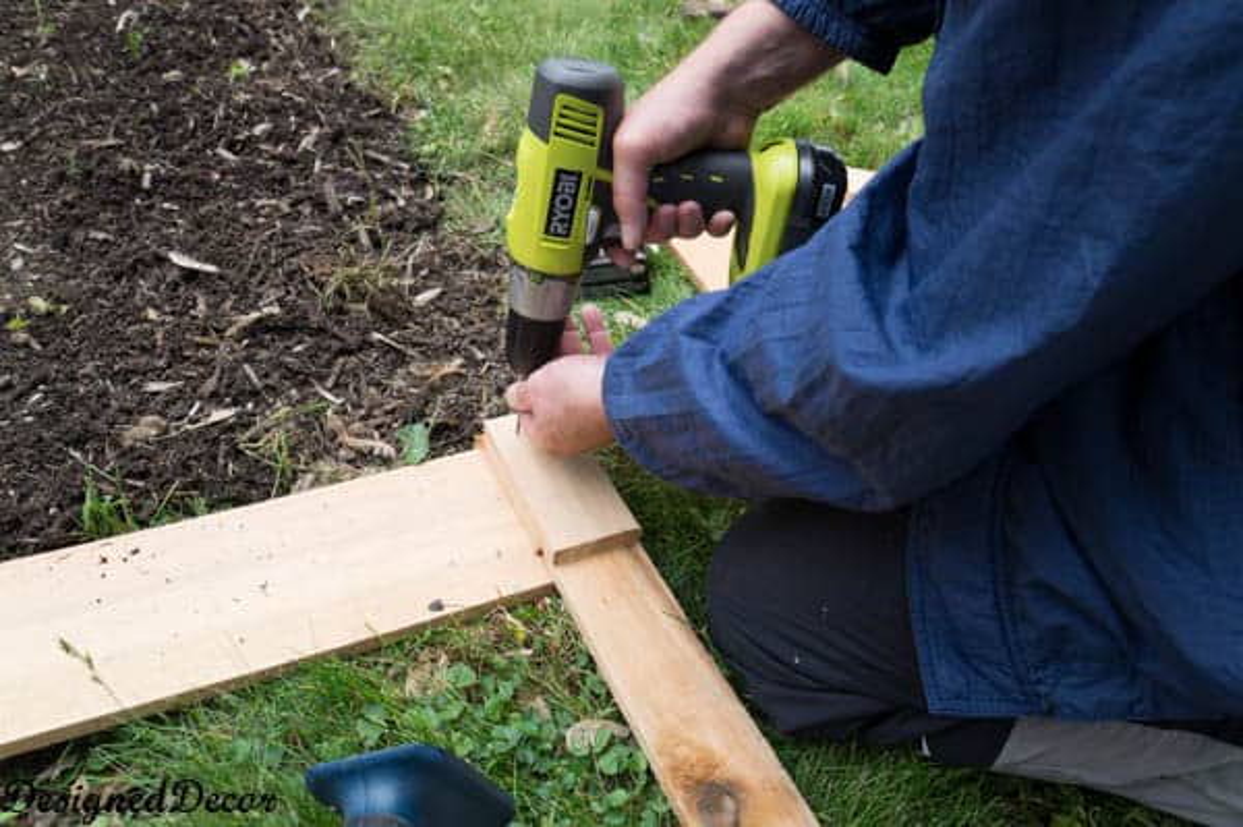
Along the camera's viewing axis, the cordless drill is 963mm out.
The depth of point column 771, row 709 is 930mm.
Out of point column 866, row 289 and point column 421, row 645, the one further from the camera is point column 421, row 645.
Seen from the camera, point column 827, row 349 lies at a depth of 751mm.
